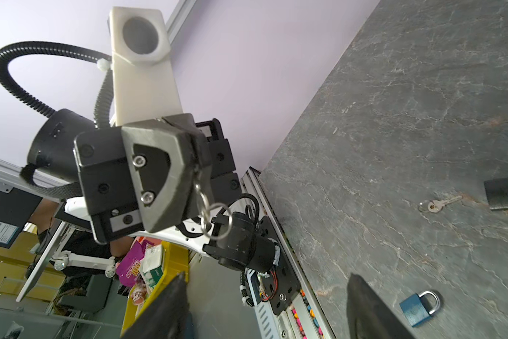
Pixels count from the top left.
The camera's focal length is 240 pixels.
<question>If a plan requires the blue padlock to be left of the gripper in the camera view, is that requirement met?</question>
<answer>No.</answer>
<question>Were the blue padlock moved across to the gripper's other side, would it appear right of the gripper in the image?</question>
<answer>No.</answer>
<question>Suppose the planner mirrors the frame horizontally. Which side, left or right, holds the silver key at (433, 206)?</question>
<answer>Left.</answer>
<question>A hand reaching in from which edge of the photo is less likely to knock the silver key at (433, 206), left or right?</question>
<answer>Left.</answer>
